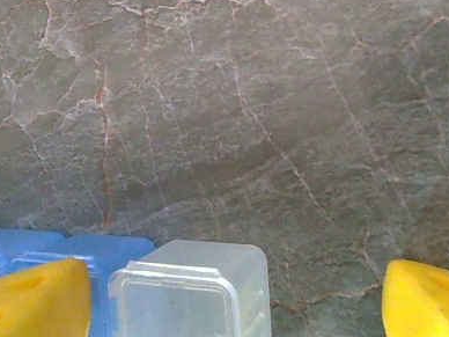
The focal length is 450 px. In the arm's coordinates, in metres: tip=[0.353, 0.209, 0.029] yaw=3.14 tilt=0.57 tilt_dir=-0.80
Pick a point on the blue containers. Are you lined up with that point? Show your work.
Blue containers: at (13, 251)
Going straight down, the gripper lands at: (239, 281)
Error right in the image: about -0.055 m
Error up in the image: about 0.000 m
Image right, in the arm's axes = (cos(yaw), sin(yaw)) = (cos(3.14), sin(3.14)) = (-1.000, 0.002)
Image up, in the arm's axes = (-sin(yaw), cos(yaw)) = (-0.002, -1.000)
Move = error right * image right + error up * image up = -0.055 * (-1.000, 0.002) + 0.000 * (-0.002, -1.000) = (0.055, 0.000) m
Goal = tip + move = (0.353, 0.209) + (0.055, 0.000) = (0.408, 0.209) m
Length of the move = sqrt(0.055^2 + 0.000^2) = 0.055 m
Lined up (within 0.02 m)? 0.055 >= 0.02, so no
